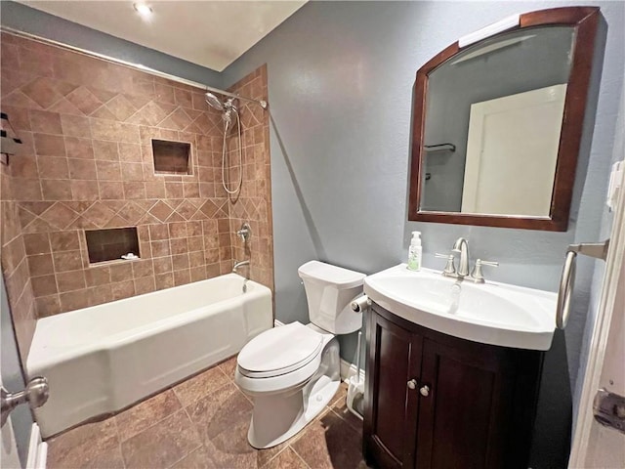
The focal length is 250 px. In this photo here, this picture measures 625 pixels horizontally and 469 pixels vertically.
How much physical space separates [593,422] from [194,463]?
152cm

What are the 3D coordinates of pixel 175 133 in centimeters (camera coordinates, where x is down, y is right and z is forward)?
(-91, -123, 226)

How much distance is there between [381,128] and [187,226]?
1.95 m

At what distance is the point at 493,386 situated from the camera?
0.74m

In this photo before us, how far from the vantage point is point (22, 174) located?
1681 millimetres

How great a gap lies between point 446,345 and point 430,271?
1.56 feet

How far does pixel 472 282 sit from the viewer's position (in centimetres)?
106

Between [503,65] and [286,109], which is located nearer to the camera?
[503,65]

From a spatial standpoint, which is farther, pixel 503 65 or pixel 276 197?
pixel 276 197

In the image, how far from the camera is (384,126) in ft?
4.38

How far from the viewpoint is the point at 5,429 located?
0.61 metres

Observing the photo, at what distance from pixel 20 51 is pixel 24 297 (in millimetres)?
1571

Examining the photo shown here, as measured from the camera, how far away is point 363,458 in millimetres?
1206

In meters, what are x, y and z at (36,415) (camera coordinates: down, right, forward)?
(0.94, -1.43, 1.30)

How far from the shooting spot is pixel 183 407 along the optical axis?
1.53 m

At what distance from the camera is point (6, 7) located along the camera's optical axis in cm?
157

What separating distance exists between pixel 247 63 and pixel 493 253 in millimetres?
2267

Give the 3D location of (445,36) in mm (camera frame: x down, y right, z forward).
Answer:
(-859, 579, 1095)

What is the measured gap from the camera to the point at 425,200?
123 cm

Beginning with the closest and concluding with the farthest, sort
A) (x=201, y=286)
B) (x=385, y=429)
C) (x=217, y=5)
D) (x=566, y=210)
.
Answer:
(x=566, y=210) → (x=385, y=429) → (x=217, y=5) → (x=201, y=286)

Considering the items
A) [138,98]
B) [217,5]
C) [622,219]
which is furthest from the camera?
[138,98]

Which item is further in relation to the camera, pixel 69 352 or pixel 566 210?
pixel 69 352

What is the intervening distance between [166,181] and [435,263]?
2.24m
